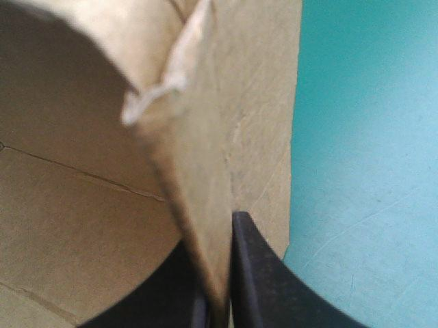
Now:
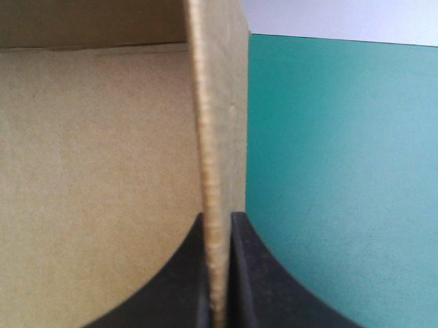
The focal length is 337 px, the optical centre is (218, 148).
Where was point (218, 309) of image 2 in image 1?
moved
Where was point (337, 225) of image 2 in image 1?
[340, 151]
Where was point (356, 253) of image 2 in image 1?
[359, 206]
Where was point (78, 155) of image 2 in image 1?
out of view
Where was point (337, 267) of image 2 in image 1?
[313, 220]
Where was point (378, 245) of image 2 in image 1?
[406, 205]
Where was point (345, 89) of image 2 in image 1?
out of view
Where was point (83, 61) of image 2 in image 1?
out of view
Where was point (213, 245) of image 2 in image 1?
moved
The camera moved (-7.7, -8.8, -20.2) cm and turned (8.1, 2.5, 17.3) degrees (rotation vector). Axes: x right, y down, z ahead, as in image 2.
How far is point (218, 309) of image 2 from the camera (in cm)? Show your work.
Same point in image 1: it moved, so can't triangulate
Estimated depth ≈ 9.0 cm
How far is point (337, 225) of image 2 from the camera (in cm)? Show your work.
Same point in image 1: (340, 151)
Lens distortion: small
Corrected for the turn = (340, 151) rotated by (-8.1, -2.5, -17.3) degrees = (327, 164)
Shift in y = 164 − 225 = -61 px
Pixels from centre = 164 − 148 = 16 px
Depth = (focal length × move down − pixels from centre × move ahead) / shift = (337 × (-8.8) − 16 × (-20.2)) / (-61) = (-2965.6 − (-323.2)) / (-61) = -2642.4 / (-61) = 43.3 cm
